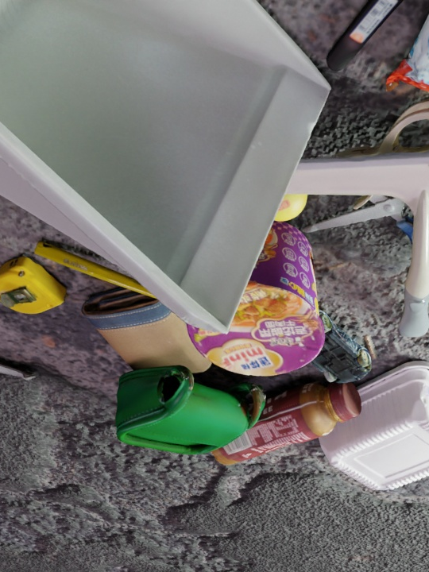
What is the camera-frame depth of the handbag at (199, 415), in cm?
74.2
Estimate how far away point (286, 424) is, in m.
0.756
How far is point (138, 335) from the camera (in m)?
0.702
